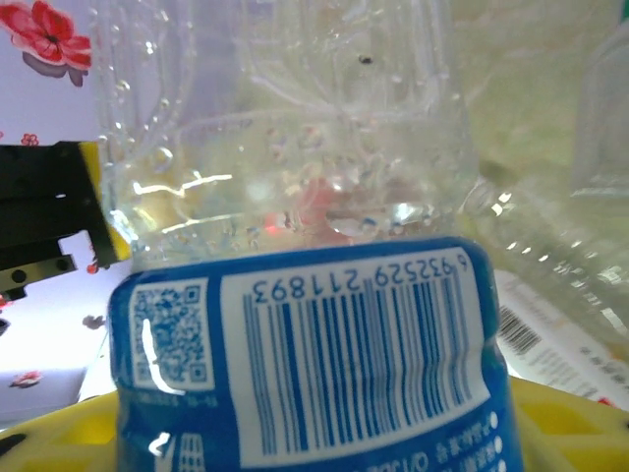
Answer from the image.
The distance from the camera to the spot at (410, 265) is 66 millimetres.
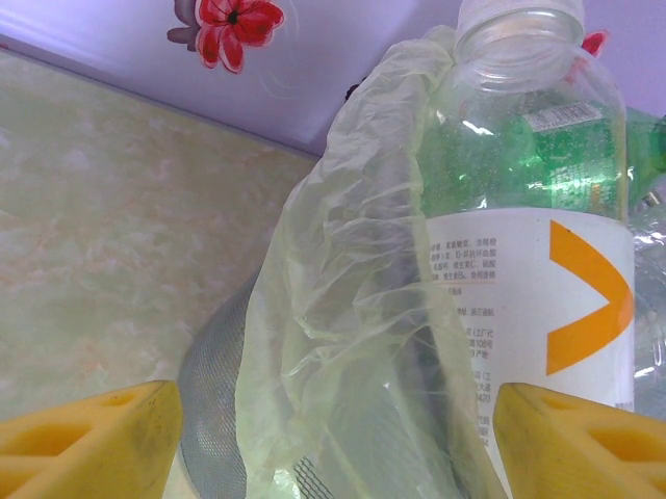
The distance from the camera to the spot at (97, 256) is 320 millimetres.
